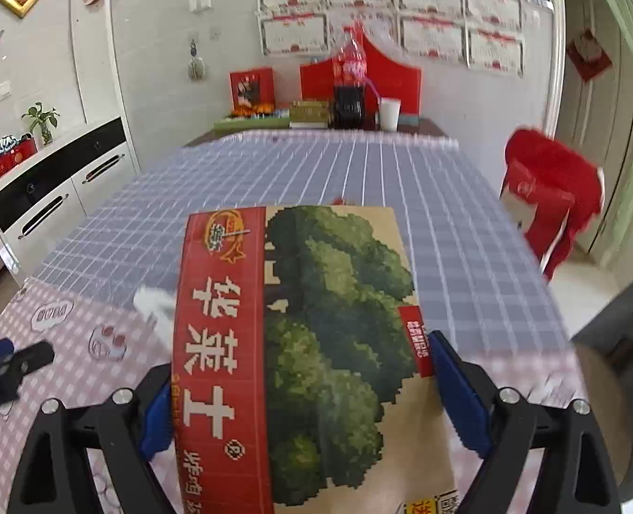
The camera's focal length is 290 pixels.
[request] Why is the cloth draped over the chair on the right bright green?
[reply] The cloth on that chair is actually red, not green.
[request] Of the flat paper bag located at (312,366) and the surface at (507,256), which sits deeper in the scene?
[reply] The surface at (507,256) is the farther one.
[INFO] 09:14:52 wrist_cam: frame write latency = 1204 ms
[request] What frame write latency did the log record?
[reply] 1204 ms
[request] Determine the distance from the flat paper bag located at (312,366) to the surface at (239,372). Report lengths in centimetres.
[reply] Just about 2.4 cm.
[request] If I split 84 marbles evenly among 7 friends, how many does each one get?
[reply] 12 marbles each
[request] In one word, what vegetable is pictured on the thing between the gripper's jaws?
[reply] Broccoli
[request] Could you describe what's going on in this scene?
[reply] A black gripper with blue pads is at a flat item with Chinese writing, in front of a table with a grey-blue checked cover. At the far end of the table are a bottle with a red label, a white cup and some boxes, with rows of certificates on the wall behind. A white and black cabinet with a small plant stands on the left, and a chair with a red cloth is on the right.
